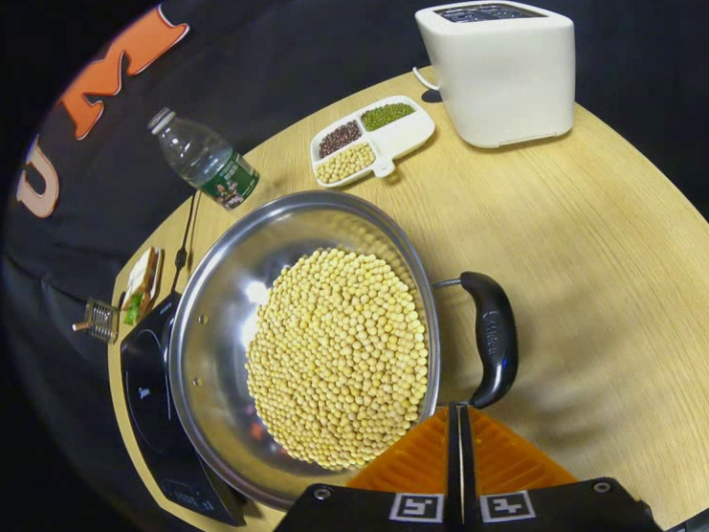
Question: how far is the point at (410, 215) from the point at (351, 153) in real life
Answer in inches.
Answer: 4.6 inches

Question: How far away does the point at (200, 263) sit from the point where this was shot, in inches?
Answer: 11.1 inches

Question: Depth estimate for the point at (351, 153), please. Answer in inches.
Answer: 12.6 inches

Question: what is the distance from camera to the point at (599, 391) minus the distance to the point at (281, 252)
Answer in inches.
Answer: -6.0 inches

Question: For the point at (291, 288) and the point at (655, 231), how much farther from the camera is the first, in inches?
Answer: 4.9 inches

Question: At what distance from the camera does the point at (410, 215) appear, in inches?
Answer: 10.4 inches

